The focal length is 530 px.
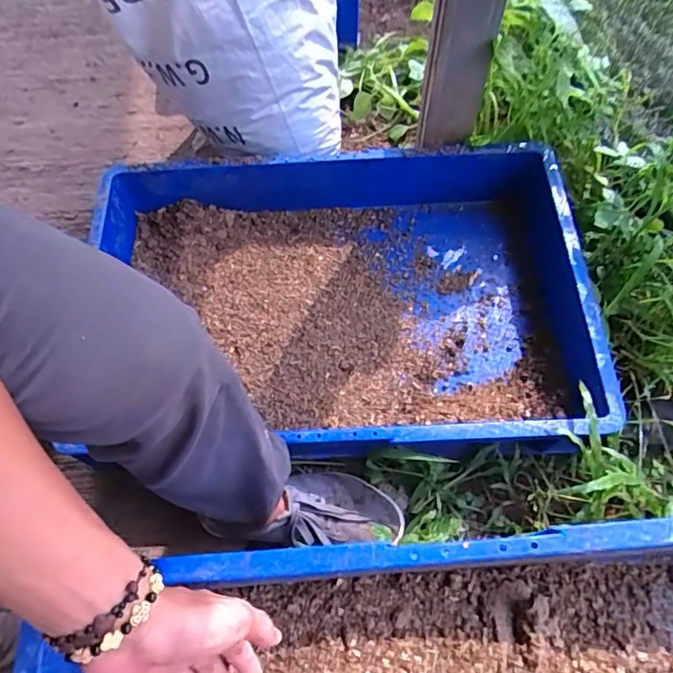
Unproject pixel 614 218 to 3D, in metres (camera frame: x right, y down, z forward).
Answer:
(0.389, -0.166, 0.750)

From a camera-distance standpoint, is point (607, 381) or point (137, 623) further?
point (607, 381)

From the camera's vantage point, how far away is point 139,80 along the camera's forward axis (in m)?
1.112

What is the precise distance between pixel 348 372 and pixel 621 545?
0.442 m

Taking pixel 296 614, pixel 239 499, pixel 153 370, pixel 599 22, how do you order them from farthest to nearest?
1. pixel 599 22
2. pixel 239 499
3. pixel 296 614
4. pixel 153 370

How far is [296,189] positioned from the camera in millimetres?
882

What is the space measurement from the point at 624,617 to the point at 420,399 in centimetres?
35.9

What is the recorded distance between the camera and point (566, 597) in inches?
19.19

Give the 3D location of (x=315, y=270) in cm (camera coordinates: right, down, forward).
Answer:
(-3.4, -10.7, 87.0)

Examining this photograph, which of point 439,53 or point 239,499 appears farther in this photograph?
point 439,53

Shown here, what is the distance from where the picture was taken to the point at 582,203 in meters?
0.815

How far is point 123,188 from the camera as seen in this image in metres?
0.848

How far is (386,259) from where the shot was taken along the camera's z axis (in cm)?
88.3

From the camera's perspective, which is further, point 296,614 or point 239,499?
point 239,499

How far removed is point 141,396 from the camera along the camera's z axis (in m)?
0.306

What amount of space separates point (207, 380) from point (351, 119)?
83.5 centimetres

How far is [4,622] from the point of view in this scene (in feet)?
2.041

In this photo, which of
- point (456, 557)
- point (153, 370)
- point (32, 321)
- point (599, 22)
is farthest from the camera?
point (599, 22)

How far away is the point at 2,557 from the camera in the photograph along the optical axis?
9.86 inches

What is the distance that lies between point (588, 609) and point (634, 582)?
0.054 meters

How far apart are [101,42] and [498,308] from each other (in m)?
1.012

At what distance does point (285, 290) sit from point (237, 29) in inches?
14.34

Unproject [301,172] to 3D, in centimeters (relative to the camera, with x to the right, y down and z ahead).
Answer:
(-5.6, -26.3, 85.5)
